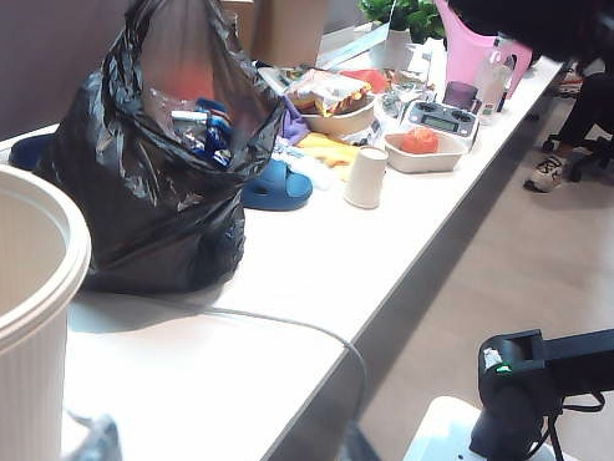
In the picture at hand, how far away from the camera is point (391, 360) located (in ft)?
6.116

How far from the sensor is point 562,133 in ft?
11.015

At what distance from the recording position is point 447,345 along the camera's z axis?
1.977m

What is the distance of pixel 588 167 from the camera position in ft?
11.584

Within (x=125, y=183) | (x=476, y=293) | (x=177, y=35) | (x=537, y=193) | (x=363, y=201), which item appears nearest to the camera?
(x=125, y=183)

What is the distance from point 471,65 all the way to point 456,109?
168 millimetres

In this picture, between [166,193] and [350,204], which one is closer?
[166,193]

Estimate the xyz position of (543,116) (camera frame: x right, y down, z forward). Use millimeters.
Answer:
(1659, -802, 4047)

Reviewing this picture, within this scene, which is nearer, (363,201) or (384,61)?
(363,201)

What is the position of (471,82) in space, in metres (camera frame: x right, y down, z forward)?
(0.437, -0.394, 1.522)

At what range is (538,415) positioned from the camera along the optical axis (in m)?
0.584

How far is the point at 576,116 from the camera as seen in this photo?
127.11 inches

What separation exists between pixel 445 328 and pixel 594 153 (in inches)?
79.03

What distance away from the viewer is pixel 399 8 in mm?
1638

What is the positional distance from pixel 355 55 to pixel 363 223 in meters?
0.765

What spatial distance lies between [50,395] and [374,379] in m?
1.448

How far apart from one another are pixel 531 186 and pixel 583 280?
863mm

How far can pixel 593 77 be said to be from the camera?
309.4 centimetres

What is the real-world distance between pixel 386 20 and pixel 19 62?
109.6 centimetres

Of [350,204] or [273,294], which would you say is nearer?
[273,294]

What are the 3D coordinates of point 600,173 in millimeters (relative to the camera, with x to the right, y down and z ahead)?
(1789, -347, 3535)

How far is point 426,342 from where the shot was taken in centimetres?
197.2

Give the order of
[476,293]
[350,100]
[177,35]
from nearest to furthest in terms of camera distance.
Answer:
1. [177,35]
2. [350,100]
3. [476,293]
